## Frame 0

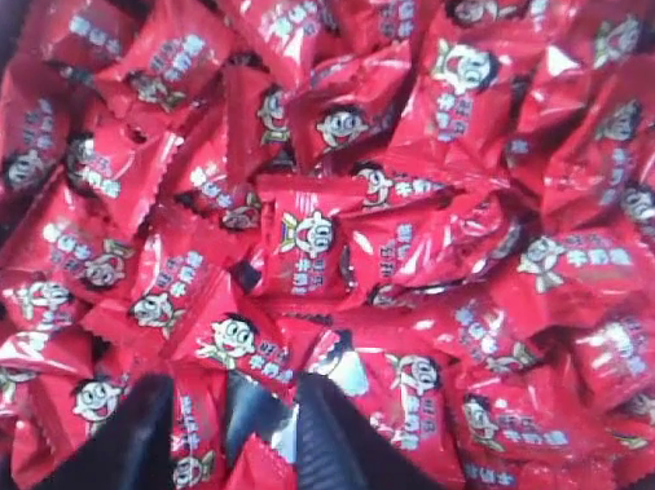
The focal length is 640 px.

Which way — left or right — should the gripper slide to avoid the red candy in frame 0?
right
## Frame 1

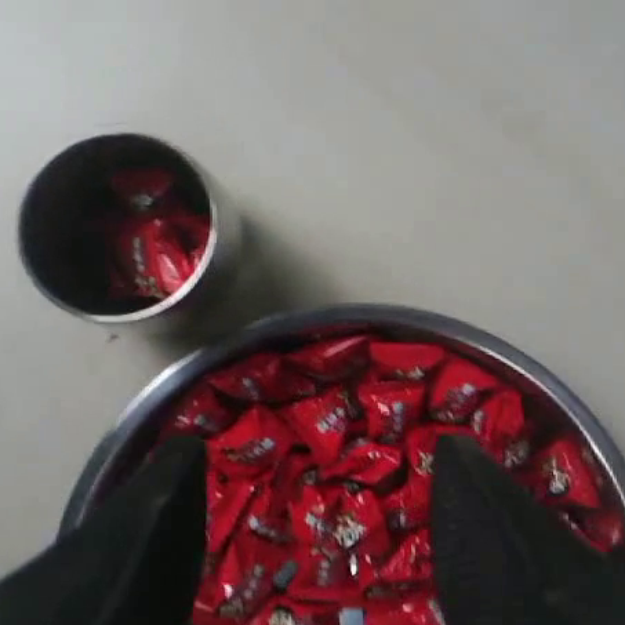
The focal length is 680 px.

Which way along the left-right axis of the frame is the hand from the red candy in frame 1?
left
